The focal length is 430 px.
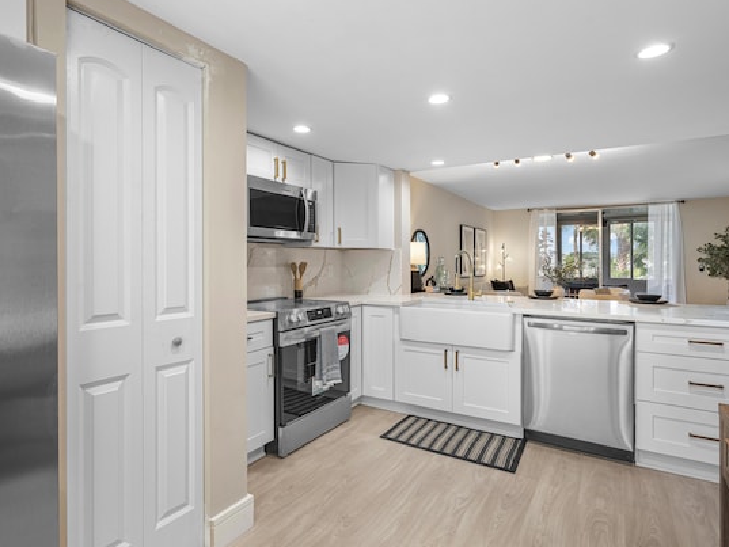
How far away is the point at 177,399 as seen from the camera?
166cm

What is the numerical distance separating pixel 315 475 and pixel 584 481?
1.54m

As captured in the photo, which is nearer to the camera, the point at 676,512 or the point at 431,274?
the point at 676,512

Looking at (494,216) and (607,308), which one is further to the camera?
(494,216)

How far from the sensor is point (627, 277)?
8.56 metres

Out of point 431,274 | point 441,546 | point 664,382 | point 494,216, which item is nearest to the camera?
point 441,546

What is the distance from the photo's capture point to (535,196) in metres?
7.19

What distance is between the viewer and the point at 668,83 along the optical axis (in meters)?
2.24

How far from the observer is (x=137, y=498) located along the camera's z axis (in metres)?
1.52

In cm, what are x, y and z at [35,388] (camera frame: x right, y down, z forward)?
(-75, 26, 94)

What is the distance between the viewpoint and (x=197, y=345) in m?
1.73

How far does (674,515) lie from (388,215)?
2.93 metres

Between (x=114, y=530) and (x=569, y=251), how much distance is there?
9.20 meters

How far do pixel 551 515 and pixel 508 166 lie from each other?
3.89 meters

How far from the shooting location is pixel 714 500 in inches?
91.6

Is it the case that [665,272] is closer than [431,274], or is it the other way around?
[431,274]

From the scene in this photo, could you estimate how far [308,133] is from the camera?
3.00m

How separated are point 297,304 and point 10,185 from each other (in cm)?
232

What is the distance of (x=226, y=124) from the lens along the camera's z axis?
1827 millimetres

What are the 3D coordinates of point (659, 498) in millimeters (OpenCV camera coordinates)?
(1552, 1191, 2331)

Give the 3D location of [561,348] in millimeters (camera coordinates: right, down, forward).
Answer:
(1322, 503, 2942)

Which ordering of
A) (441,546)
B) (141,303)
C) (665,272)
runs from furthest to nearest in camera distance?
(665,272) > (441,546) > (141,303)

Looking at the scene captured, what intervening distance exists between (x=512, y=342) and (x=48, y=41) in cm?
295
